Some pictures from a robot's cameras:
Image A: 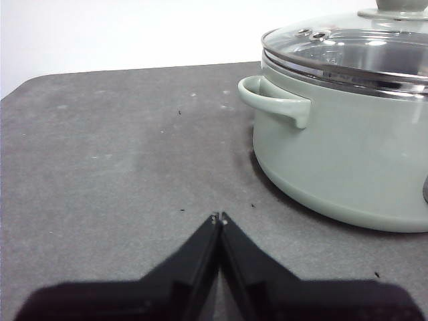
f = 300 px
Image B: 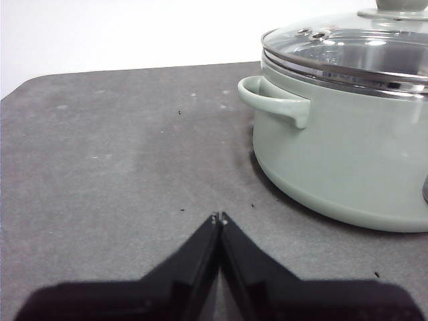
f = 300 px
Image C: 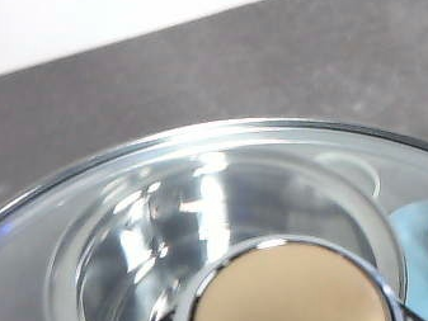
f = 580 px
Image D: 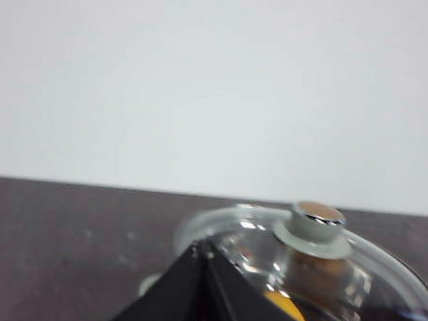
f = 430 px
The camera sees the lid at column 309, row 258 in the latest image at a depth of 14.2 inches.
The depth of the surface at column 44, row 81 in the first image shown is 25.8 inches.
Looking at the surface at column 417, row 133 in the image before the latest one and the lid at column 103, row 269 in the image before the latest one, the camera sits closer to the lid at column 103, row 269 in the image before the latest one.
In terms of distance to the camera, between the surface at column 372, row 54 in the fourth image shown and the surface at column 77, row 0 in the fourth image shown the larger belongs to the surface at column 372, row 54 in the fourth image shown.
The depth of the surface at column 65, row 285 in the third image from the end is 2.2 inches.
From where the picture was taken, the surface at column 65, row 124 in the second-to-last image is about 27.7 inches away.
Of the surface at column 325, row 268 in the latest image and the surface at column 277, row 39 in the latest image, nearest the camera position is the surface at column 325, row 268 in the latest image.
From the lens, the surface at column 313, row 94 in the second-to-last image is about 28.5 inches away.
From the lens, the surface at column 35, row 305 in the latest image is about 18.3 inches away.
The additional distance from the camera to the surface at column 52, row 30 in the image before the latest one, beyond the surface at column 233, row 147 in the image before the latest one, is 23.4 inches.
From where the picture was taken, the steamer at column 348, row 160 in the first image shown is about 9.0 inches away.
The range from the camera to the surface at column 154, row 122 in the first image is 18.5 inches.
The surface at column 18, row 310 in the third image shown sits 6.7 inches from the camera.
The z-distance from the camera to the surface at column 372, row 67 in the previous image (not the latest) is 29.9 inches.
